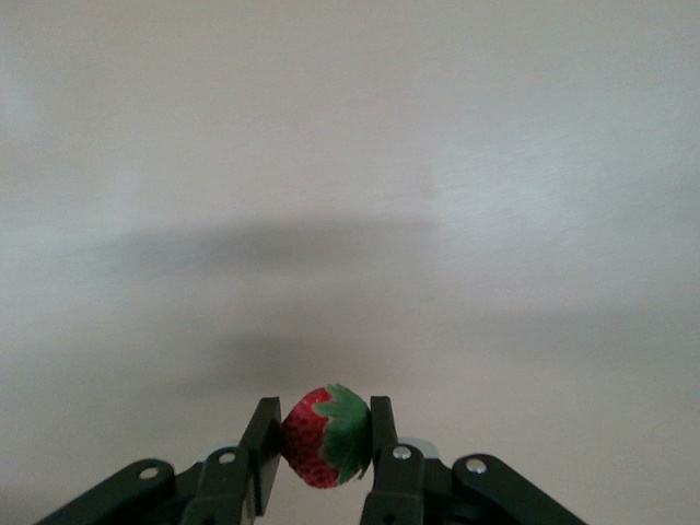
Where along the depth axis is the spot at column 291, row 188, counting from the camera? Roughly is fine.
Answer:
About 28 centimetres
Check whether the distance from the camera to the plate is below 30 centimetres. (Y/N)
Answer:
No plate in view
